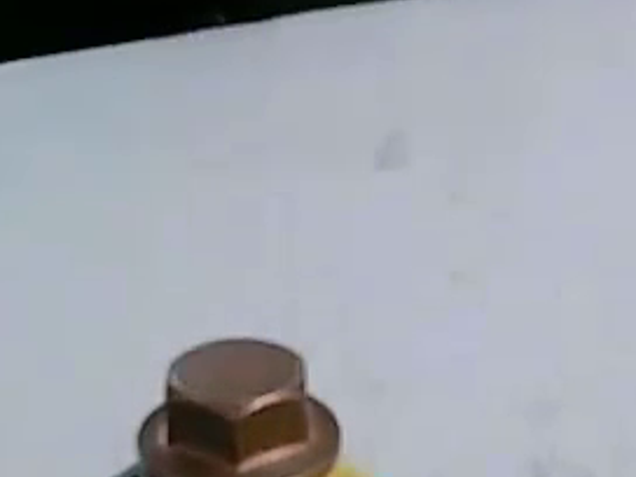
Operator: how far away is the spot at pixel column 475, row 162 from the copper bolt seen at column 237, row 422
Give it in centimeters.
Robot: My estimate is 30.2 centimeters.
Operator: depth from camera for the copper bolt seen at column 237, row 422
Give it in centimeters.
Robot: Maybe 10.9 centimeters.
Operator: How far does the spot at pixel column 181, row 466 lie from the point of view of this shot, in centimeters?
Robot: The camera is 11.2 centimeters from the spot at pixel column 181, row 466.
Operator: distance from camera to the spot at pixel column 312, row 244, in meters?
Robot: The camera is 0.374 meters from the spot at pixel column 312, row 244.
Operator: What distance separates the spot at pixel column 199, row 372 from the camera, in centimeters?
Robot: It's 11.5 centimeters away.
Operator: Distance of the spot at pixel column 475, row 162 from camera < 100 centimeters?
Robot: yes
